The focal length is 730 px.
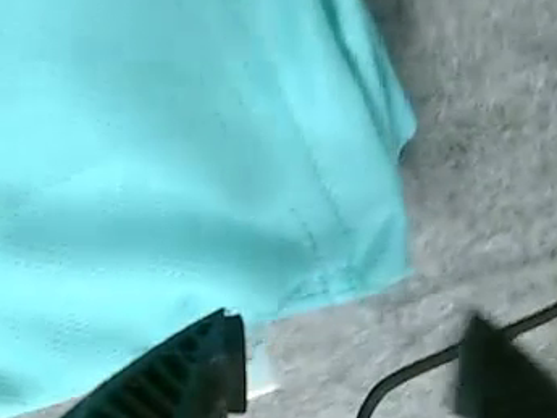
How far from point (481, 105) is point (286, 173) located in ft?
0.140

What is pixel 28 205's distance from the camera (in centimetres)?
15.2

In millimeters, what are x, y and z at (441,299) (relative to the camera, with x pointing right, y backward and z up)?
(42, -185, -23)

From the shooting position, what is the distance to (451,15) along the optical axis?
13.8 cm

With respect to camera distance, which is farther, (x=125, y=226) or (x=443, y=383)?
(x=443, y=383)

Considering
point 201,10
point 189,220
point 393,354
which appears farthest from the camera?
point 393,354

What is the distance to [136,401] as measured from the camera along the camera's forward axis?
10.5cm

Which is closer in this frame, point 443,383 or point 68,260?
point 68,260

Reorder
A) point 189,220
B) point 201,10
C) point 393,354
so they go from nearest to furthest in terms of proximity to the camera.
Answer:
1. point 201,10
2. point 189,220
3. point 393,354

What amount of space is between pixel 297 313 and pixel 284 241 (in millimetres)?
24

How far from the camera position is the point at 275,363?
0.626ft

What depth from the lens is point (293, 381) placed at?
0.643ft

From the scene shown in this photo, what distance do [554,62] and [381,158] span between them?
3.9 centimetres

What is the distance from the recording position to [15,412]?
0.187 meters

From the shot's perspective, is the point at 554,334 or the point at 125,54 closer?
the point at 125,54

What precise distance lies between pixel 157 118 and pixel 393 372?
101 mm

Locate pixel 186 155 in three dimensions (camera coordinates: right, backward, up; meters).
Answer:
(-0.019, -0.150, 0.011)

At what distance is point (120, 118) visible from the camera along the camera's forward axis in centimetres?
14.2

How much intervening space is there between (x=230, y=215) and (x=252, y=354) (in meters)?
0.045

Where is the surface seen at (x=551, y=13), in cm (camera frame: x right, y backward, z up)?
(5.2, -14.0, 3.7)

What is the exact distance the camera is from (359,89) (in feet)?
0.474

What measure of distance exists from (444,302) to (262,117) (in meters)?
0.074

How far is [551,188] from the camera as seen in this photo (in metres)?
0.168
